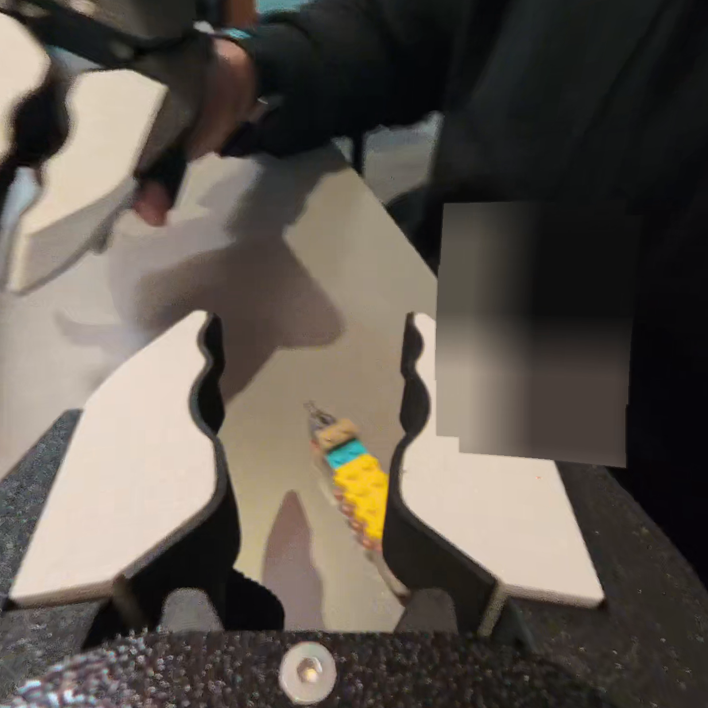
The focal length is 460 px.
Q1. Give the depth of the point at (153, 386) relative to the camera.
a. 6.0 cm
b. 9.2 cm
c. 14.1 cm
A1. b

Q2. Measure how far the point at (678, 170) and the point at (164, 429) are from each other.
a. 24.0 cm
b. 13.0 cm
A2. a

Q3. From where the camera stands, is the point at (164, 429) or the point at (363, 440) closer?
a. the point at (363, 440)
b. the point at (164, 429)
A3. b

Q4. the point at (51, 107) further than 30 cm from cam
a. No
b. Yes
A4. a

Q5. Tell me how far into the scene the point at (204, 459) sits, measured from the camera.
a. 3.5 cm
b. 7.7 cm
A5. b

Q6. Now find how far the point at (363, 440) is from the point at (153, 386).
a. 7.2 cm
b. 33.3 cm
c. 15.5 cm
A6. c

